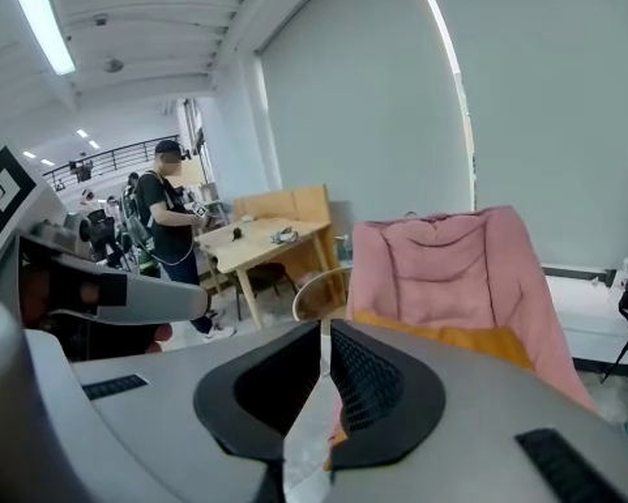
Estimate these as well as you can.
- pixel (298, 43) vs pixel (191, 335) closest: Pixel (298, 43).
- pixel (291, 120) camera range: 1.58m.
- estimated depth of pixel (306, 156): 1.64m.
